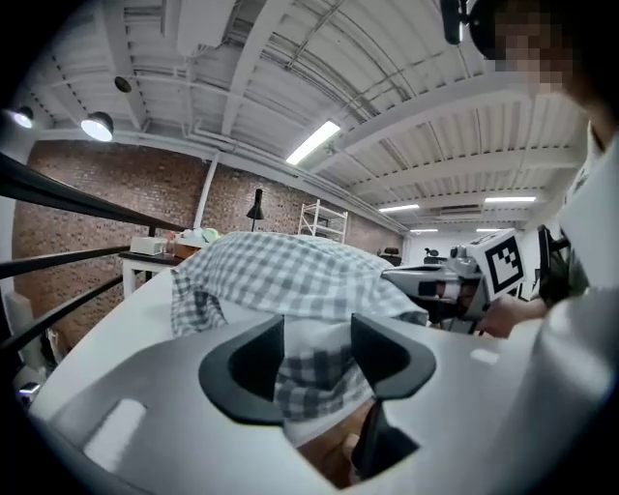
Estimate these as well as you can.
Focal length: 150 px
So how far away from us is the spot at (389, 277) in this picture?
0.18 m

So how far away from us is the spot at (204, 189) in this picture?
2.19 m

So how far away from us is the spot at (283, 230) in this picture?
3.27 m

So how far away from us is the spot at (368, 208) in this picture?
4.43 m

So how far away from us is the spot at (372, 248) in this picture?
5.18 m

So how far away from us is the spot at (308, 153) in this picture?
2.02 m

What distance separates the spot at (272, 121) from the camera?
2.01 m

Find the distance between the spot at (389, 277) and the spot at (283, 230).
3.20 m

